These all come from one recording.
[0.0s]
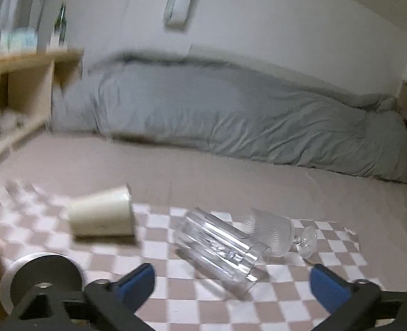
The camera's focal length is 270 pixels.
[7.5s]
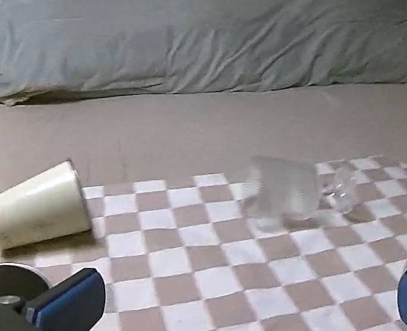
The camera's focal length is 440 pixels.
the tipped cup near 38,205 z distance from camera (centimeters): 44
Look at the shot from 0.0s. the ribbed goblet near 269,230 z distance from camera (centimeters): 42
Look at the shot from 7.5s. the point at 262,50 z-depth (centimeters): 118
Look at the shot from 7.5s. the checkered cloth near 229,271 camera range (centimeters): 44
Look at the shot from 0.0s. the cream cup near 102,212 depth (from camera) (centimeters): 38
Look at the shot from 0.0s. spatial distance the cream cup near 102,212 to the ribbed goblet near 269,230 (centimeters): 27
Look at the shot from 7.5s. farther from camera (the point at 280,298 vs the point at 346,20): point at 346,20
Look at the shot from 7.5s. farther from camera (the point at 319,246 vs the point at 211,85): point at 211,85
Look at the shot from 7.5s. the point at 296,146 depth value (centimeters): 88
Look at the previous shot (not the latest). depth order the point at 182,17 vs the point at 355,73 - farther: point at 355,73
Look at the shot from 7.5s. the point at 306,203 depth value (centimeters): 51
